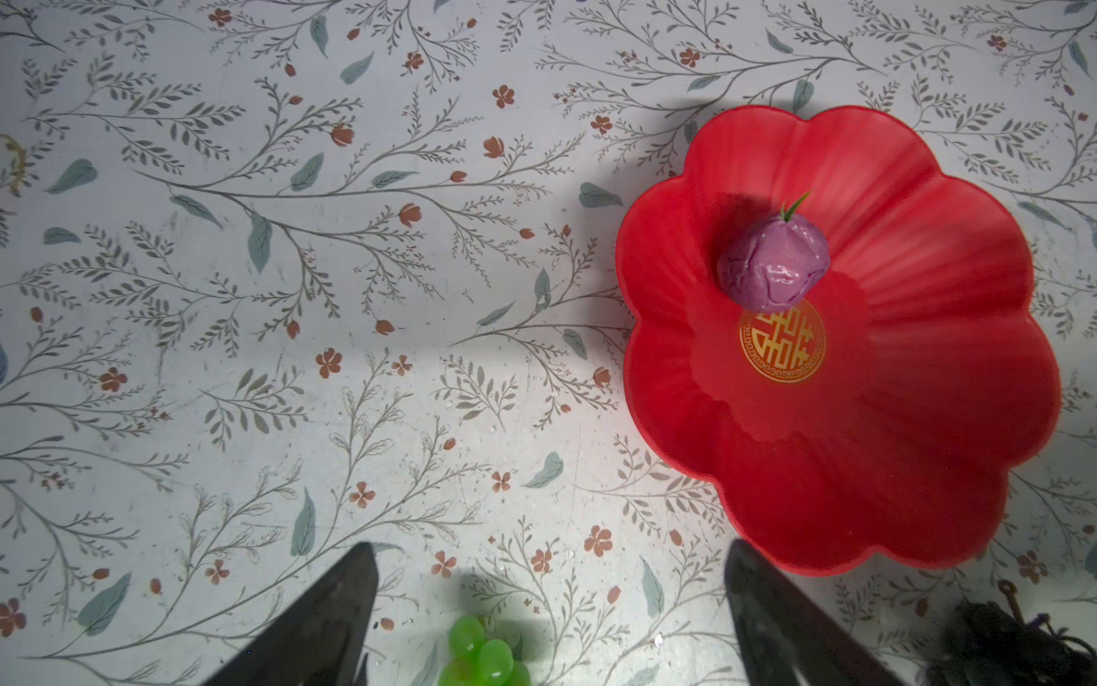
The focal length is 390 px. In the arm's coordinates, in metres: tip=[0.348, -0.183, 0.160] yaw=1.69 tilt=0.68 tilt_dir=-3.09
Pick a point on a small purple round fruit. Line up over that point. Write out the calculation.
Small purple round fruit: pixel (775, 263)
Where the gripper would land: (530, 485)
Error right in the picture ≈ 0.135 m
Error up in the picture ≈ 0.116 m
Picture right, in the arm's axes = (cos(yaw), sin(yaw)) = (cos(1.69), sin(1.69)) = (-0.119, 0.993)
Picture up, in the arm's axes = (-sin(yaw), cos(yaw)) = (-0.993, -0.119)
Move = error right × picture right + error up × picture up = 0.135 × (-0.119, 0.993) + 0.116 × (-0.993, -0.119) = (-0.131, 0.120) m
Target = tip + move = (0.348, -0.183) + (-0.131, 0.120) = (0.217, -0.063) m
Distance to move = √((-0.131)² + 0.120²) = 0.178 m
Lined up before the move (within 0.02 m)? 0.178 ≥ 0.02, so no
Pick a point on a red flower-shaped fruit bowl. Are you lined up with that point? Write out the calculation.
Red flower-shaped fruit bowl: pixel (859, 410)
Where the gripper would land: (530, 485)
Error right in the picture ≈ 0.215 m
Error up in the picture ≈ 0.042 m
Picture right, in the arm's axes = (cos(yaw), sin(yaw)) = (cos(1.69), sin(1.69)) = (-0.119, 0.993)
Picture up, in the arm's axes = (-sin(yaw), cos(yaw)) = (-0.993, -0.119)
Move = error right × picture right + error up × picture up = 0.215 × (-0.119, 0.993) + 0.042 × (-0.993, -0.119) = (-0.067, 0.208) m
Target = tip + move = (0.348, -0.183) + (-0.067, 0.208) = (0.281, 0.025) m
Distance to move = √((-0.067)² + 0.208²) = 0.219 m
Lined up (within 0.02 m)? 0.219 ≥ 0.02, so no
